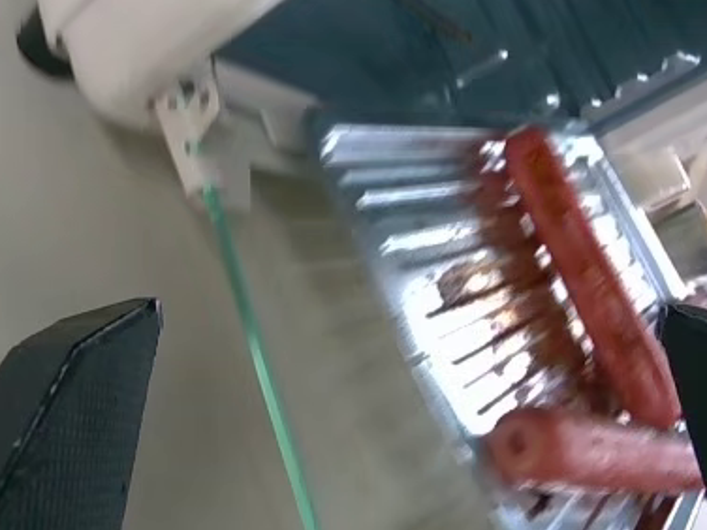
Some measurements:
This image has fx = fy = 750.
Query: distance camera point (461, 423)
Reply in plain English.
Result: The camera is 169 millimeters from point (461, 423).
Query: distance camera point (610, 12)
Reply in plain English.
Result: The camera is 395 millimeters from point (610, 12).
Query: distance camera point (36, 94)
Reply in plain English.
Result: The camera is 187 millimeters from point (36, 94).
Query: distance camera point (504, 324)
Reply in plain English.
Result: The camera is 217 millimeters from point (504, 324).
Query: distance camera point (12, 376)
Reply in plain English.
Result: The camera is 73 millimeters from point (12, 376).
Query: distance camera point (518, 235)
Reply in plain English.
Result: The camera is 247 millimeters from point (518, 235).
